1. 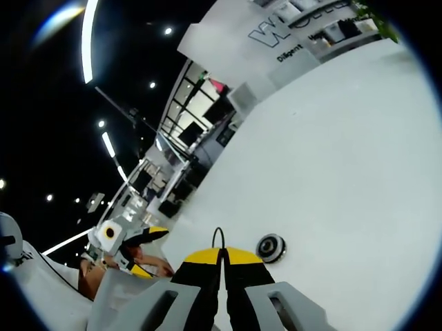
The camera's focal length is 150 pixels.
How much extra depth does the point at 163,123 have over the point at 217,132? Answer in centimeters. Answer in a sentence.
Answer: Relative to the point at 217,132, the point at 163,123 is further back by 263.7 cm.
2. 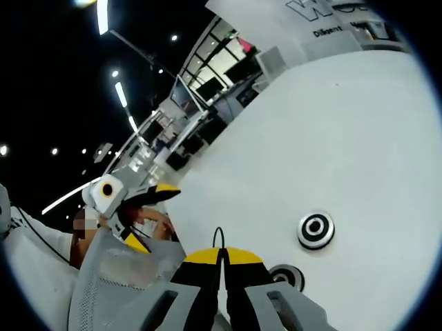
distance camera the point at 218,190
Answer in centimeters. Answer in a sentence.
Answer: Along the camera's viewing axis, the point at 218,190 is 33.5 cm out.
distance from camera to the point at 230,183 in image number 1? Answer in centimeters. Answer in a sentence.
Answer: Looking through the camera, the point at 230,183 in image number 1 is about 45.8 cm away.
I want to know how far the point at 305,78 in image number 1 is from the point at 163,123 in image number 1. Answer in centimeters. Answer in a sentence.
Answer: The real-world distance between the point at 305,78 in image number 1 and the point at 163,123 in image number 1 is approximately 523.4 cm.
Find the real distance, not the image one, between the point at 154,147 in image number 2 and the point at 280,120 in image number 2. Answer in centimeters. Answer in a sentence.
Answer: The distance of the point at 154,147 in image number 2 from the point at 280,120 in image number 2 is about 414.7 cm.
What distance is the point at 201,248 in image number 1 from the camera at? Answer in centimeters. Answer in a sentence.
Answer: The estimated depth of the point at 201,248 in image number 1 from the camera is 32.3 cm.
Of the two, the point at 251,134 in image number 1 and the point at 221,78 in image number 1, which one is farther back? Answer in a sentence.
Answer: Between the point at 251,134 in image number 1 and the point at 221,78 in image number 1, the more distant from the lens is the point at 221,78 in image number 1.
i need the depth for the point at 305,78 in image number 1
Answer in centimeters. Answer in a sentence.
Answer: The z-distance from the camera to the point at 305,78 in image number 1 is 59.5 cm.
